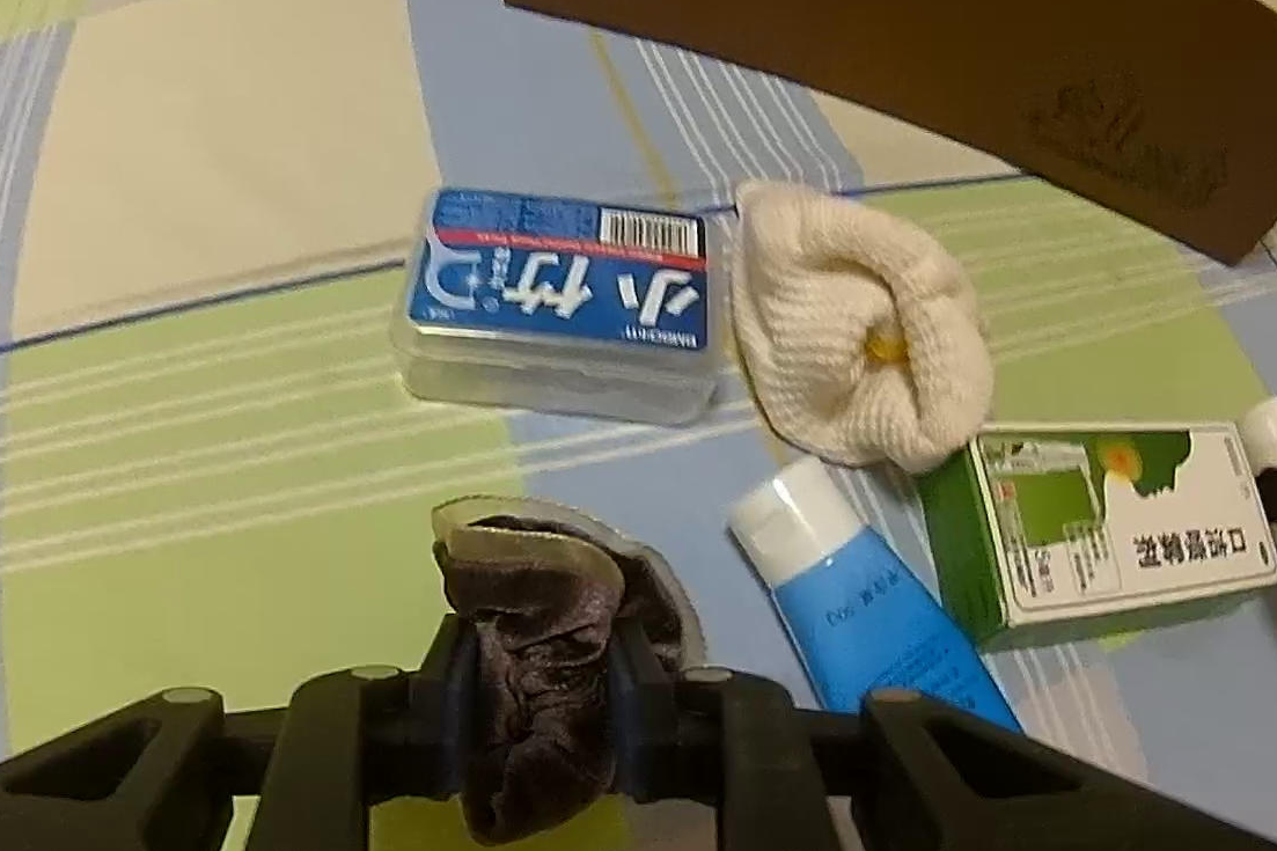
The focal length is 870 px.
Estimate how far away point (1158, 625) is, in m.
0.21
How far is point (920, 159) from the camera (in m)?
0.29
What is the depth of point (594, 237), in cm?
22.6
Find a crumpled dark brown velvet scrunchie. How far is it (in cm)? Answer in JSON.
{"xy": [536, 675], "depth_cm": 13.9}
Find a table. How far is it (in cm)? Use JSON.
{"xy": [131, 247], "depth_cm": 25.1}
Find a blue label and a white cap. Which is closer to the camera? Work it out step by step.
Blue label: at (565, 305), depth ≈ 21.4 cm
White cap: at (801, 518), depth ≈ 19.4 cm
Depths: 19.4 < 21.4
Closer to the camera: white cap
